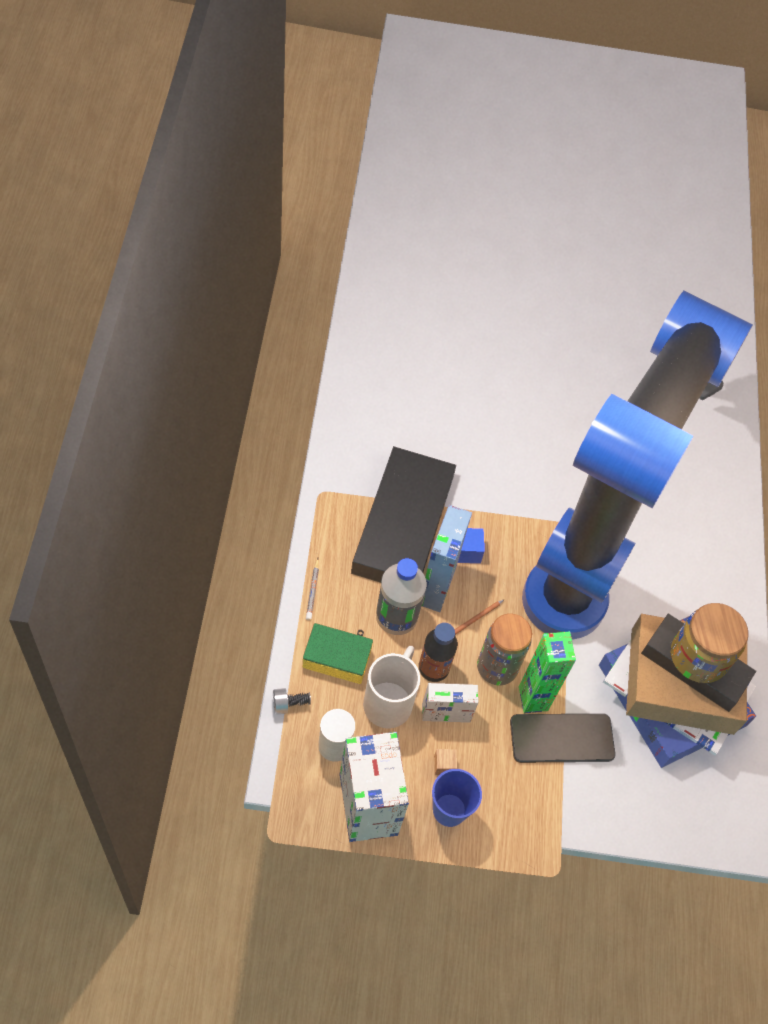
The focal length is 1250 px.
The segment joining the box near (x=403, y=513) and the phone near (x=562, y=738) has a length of 0.43 metres.
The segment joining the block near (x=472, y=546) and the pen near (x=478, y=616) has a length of 0.11 metres.
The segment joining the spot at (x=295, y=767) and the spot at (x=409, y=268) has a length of 0.98 metres.
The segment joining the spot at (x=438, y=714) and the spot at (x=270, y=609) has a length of 1.07 metres.
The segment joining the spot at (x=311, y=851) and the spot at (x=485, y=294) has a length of 1.19 metres.
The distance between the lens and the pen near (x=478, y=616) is 1.97 metres.
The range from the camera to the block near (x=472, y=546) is 1.99 metres.
